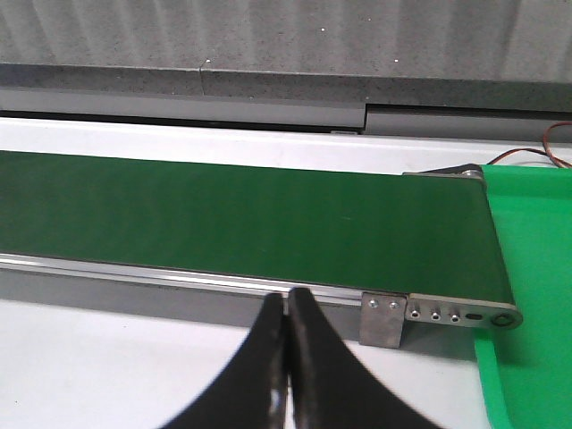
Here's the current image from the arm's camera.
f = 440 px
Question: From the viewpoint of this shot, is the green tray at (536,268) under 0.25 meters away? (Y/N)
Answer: N.

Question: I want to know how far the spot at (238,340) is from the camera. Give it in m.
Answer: Approximately 0.398 meters.

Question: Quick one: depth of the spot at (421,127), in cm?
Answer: Approximately 62.4 centimeters.

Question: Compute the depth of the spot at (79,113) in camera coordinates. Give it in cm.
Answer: Approximately 71.2 centimeters.

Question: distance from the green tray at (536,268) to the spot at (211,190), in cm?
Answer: Approximately 33.0 centimeters.

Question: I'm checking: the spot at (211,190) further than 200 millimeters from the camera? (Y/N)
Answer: Y.

